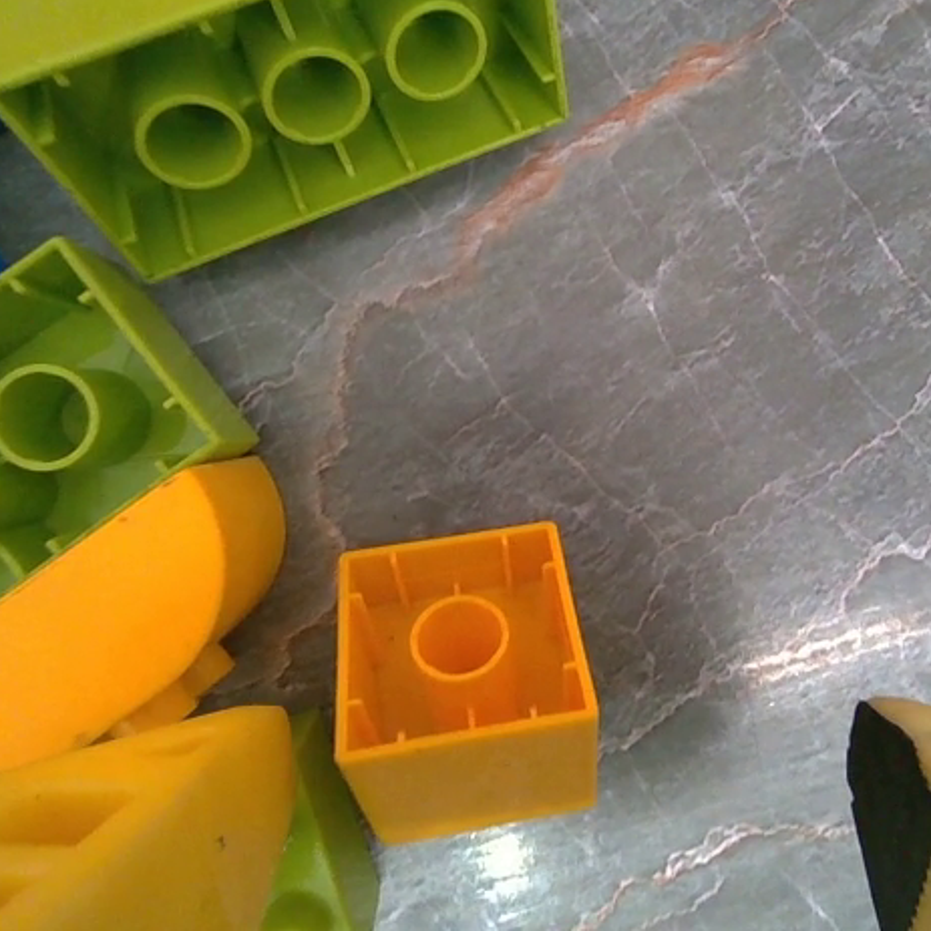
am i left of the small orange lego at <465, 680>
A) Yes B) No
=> B
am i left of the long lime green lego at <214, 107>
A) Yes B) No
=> B
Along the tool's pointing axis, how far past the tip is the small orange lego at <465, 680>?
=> 0.8 cm.
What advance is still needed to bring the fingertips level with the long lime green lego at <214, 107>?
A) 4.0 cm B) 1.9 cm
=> A
